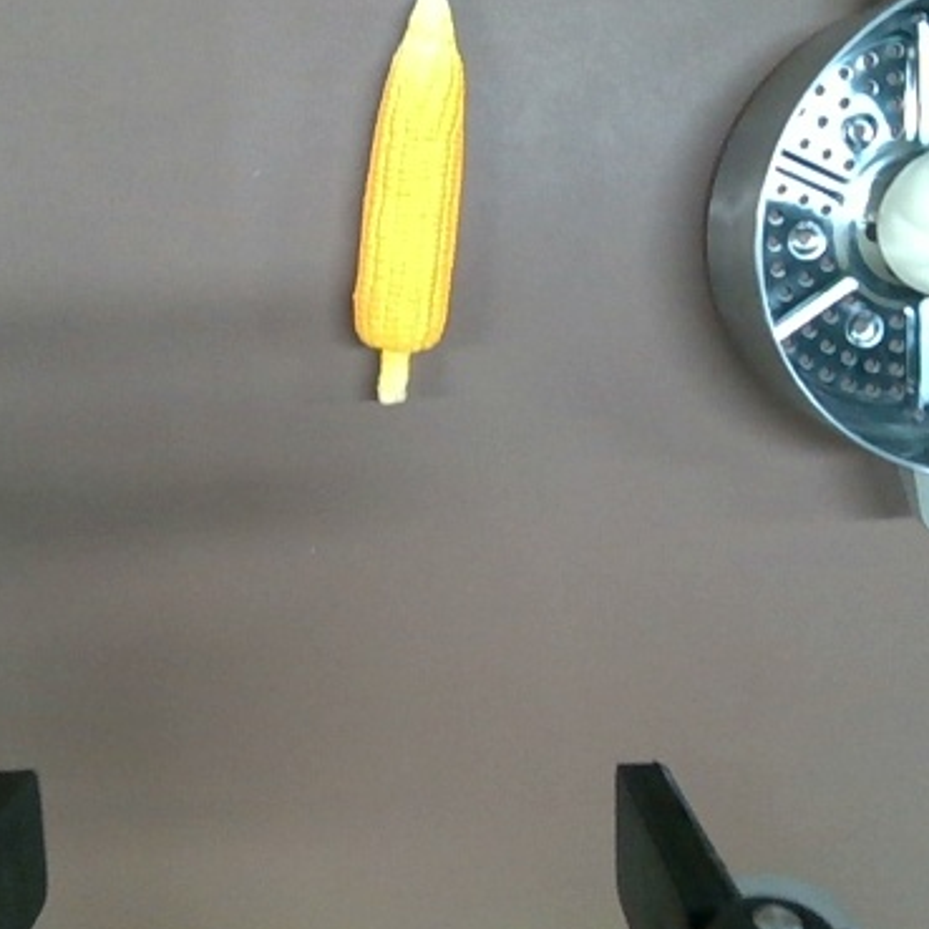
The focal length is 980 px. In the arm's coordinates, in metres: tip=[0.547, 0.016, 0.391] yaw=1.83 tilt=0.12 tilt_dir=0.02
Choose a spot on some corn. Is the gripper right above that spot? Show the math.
Corn: pixel (416, 169)
Where the gripper would land: (386, 385)
Offset right in the picture ≈ 0.016 m
Offset up in the picture ≈ 0.110 m
Picture right, in the arm's axes = (cos(yaw), sin(yaw)) = (cos(1.83), sin(1.83)) = (-0.256, 0.967)
Picture up, in the arm's axes = (-sin(yaw), cos(yaw)) = (-0.967, -0.256)
Move = offset right × picture right + offset up × picture up = 0.016 × (-0.256, 0.967) + 0.110 × (-0.967, -0.256) = (-0.110, -0.013) m
New position = tip + move = (0.547, 0.016) + (-0.110, -0.013) = (0.437, 0.003) m
Distance to move = √((-0.110)² + (-0.013)²) = 0.111 m
Lined up (within 0.02 m)? 0.111 ≥ 0.02, so no
